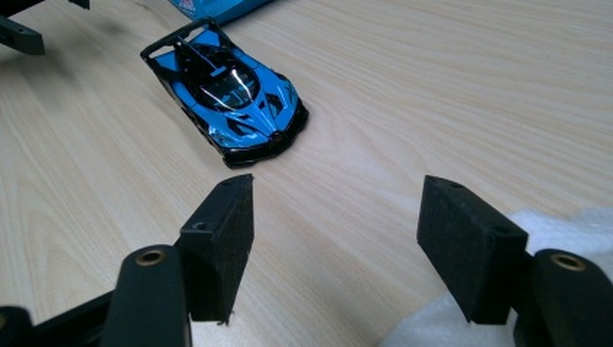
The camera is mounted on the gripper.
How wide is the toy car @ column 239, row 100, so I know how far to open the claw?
6.4 cm.
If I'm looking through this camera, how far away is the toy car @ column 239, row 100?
21.2 cm.
